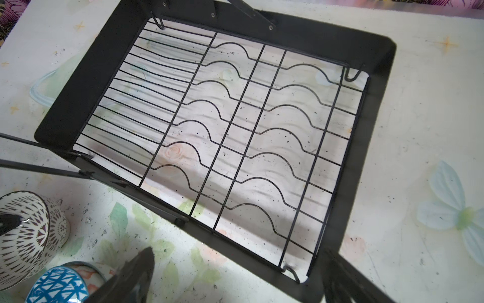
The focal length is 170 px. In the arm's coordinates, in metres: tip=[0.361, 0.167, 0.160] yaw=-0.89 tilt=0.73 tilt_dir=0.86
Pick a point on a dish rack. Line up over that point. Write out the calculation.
Dish rack: at (214, 109)
Where the gripper would land: (252, 227)
Offset right in the picture ≈ -0.053 m
Offset up in the picture ≈ 0.161 m
Picture right, in the arm's axes = (cos(yaw), sin(yaw)) = (cos(-0.89), sin(-0.89)) = (0.629, -0.777)
Picture up, in the arm's axes = (-sin(yaw), cos(yaw)) = (0.777, 0.629)
Move = offset right × picture right + offset up × picture up = -0.053 × (0.629, -0.777) + 0.161 × (0.777, 0.629) = (0.092, 0.142) m
Target = tip + move = (0.361, 0.167) + (0.092, 0.142) = (0.453, 0.309) m
Length of the move = √(0.092² + 0.142²) = 0.169 m
Lined up to begin with (within 0.02 m)? 0.169 ≥ 0.02, so no
